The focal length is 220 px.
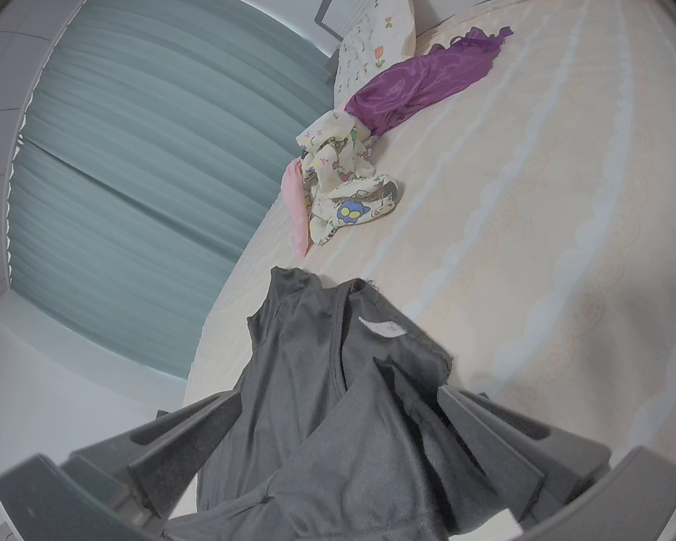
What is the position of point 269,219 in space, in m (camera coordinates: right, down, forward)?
(-0.335, -0.254, 1.022)

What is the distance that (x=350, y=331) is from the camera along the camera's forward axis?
19.6 cm

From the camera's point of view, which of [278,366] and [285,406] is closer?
[285,406]

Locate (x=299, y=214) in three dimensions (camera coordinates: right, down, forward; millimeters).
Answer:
(-60, -89, 335)

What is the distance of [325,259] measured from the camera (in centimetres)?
31.1

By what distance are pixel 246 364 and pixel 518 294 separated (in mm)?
391

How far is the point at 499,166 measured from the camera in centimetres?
14.7

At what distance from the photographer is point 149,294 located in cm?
150.4

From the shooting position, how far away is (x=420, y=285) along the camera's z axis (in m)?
0.164

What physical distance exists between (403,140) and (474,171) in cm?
18.0

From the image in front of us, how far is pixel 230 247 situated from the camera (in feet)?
5.221

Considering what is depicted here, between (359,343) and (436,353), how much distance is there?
0.073 m

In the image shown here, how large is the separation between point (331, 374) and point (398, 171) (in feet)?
0.839

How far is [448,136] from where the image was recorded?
0.715ft

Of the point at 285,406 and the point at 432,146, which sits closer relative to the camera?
the point at 285,406

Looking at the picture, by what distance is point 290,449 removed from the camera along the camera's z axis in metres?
0.165

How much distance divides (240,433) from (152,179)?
5.697ft

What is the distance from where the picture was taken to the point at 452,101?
24.5cm

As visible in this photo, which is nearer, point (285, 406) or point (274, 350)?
point (285, 406)

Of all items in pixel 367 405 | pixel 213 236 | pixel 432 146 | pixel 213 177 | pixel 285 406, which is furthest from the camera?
pixel 213 236

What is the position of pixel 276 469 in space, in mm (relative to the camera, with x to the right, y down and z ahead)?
(-62, 200, 162)

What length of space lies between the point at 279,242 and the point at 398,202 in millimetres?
423

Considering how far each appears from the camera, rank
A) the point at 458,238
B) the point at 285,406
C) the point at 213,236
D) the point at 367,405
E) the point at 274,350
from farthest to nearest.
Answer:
the point at 213,236, the point at 274,350, the point at 285,406, the point at 458,238, the point at 367,405
